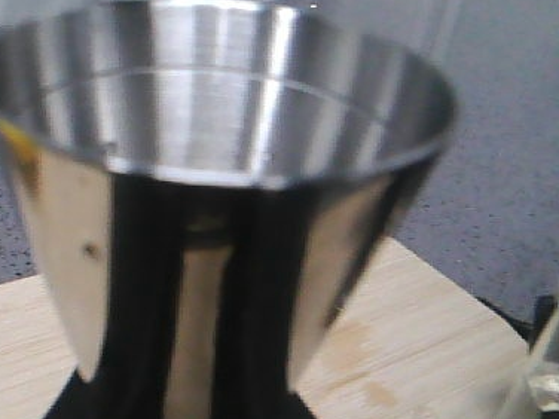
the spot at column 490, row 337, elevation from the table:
0.0 centimetres.
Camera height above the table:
17.1 centimetres.
